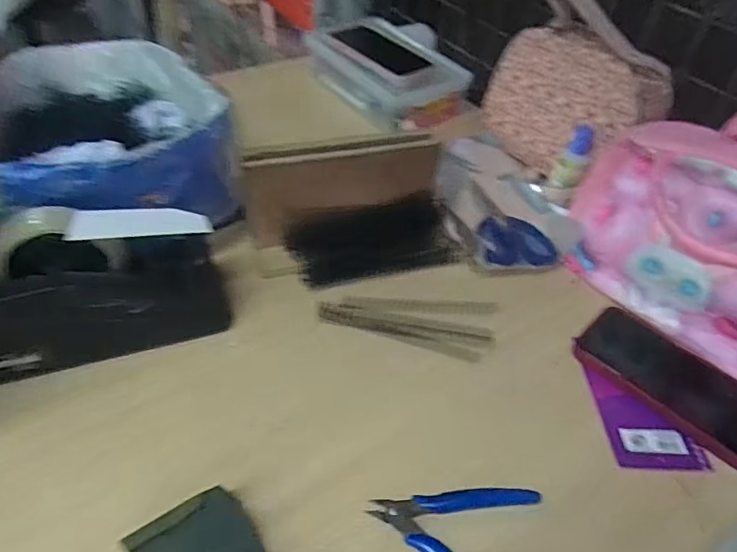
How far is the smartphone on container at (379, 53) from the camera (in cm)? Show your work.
Edges: (334, 30), (425, 83)
True size ≈ 15.3 cm
Apparent size = √((425 - 334)² + (83 - 30)²) = 105 px
Focal length ≈ 520 px
Distance = focal length × true size / apparent size = 520 × 15.3 / 105 = 75.8 cm
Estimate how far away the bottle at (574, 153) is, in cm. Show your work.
Edges: (590, 126), (557, 189)
True size ≈ 8.1 cm
Apparent size = √((590 - 557)² + (189 - 126)²) = 71 px
Distance = focal length × true size / apparent size = 520 × 8.1 / 71 = 59.3 cm
